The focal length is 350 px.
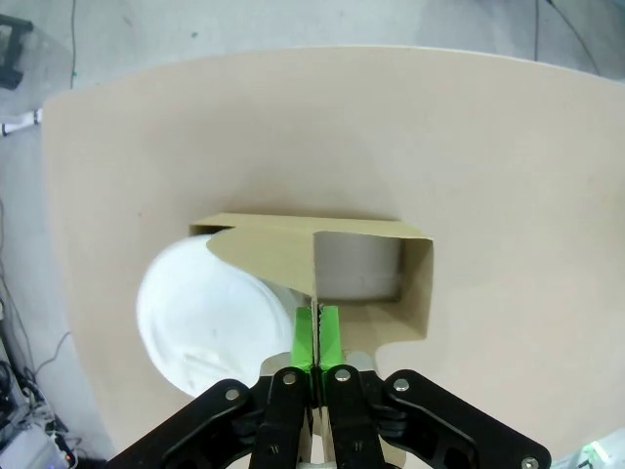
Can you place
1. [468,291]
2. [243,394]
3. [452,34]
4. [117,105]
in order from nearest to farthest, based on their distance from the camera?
[243,394] < [117,105] < [468,291] < [452,34]

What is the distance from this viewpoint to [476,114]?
33.2 cm

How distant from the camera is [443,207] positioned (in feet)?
1.13

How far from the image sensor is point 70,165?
0.32 meters

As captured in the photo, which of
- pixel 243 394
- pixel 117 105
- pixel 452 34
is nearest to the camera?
pixel 243 394

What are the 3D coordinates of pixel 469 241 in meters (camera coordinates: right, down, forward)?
(0.167, 0.002, 0.352)

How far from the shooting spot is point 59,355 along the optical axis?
135.0 cm

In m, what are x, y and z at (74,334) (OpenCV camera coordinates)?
(-0.287, 0.114, 0.350)

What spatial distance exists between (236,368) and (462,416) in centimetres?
19.1

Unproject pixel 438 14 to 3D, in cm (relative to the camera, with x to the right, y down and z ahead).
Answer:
(48.3, -85.9, 109.8)

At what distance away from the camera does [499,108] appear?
0.33m

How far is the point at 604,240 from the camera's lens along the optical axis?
14.23 inches

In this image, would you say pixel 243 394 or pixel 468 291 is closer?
pixel 243 394

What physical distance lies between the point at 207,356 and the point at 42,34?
1.74 meters

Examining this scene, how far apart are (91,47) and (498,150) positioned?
4.924ft

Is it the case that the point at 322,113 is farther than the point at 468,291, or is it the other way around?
the point at 468,291

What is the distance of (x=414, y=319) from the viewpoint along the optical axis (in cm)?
32.7

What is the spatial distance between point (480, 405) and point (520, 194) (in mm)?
267

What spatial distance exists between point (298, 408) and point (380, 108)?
30.3 centimetres

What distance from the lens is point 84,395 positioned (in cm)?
139.2

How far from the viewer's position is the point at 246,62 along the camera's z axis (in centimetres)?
31.5

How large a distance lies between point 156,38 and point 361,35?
0.76m
